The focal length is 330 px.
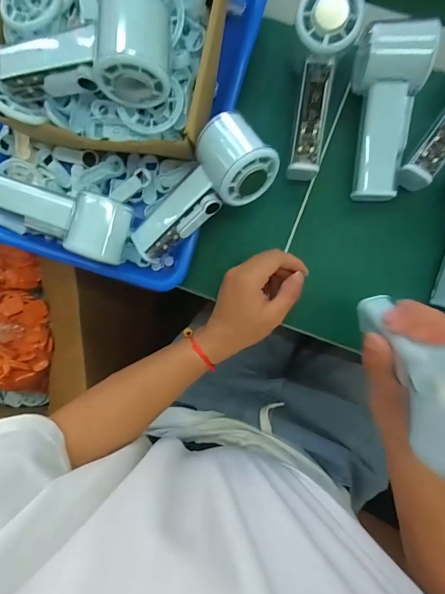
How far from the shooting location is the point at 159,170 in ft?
1.186

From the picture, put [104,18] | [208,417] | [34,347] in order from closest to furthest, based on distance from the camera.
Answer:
[104,18]
[208,417]
[34,347]

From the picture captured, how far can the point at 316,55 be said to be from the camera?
1.025ft

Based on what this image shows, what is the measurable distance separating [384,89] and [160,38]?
20.8cm

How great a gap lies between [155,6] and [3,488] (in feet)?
1.167

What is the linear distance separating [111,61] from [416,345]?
0.293 m

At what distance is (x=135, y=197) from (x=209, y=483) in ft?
0.950

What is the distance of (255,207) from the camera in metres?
0.445

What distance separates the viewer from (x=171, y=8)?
288 mm

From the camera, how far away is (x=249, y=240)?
483 millimetres

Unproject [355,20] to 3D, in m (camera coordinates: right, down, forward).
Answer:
(0.113, -0.235, 0.302)

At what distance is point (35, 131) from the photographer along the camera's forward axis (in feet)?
0.987

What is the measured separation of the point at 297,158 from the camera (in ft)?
1.087

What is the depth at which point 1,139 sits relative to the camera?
35.4cm

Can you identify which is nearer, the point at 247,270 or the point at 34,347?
the point at 247,270

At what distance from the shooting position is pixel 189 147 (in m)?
0.302

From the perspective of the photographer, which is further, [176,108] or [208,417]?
[208,417]

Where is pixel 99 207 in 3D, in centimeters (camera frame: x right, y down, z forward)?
(-11.8, -8.5, 32.0)

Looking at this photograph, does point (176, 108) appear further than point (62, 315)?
No

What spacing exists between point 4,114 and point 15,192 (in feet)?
0.232

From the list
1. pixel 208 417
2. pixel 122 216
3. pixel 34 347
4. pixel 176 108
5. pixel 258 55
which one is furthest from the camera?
pixel 34 347

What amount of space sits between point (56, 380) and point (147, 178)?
1.627 ft

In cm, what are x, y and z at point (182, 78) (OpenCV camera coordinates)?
(-3.6, -19.3, 30.5)
